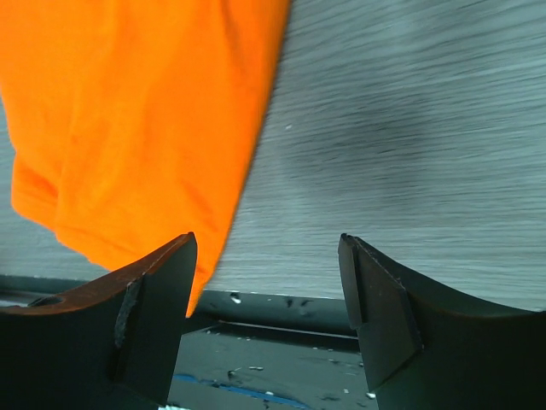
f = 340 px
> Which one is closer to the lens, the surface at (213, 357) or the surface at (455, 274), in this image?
the surface at (455, 274)
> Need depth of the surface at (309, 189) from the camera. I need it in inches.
~7.1 in
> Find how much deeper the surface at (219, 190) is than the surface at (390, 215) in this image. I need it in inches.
~1.2 in
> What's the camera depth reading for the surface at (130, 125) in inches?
~8.0 in
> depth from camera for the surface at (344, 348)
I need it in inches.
~8.7 in
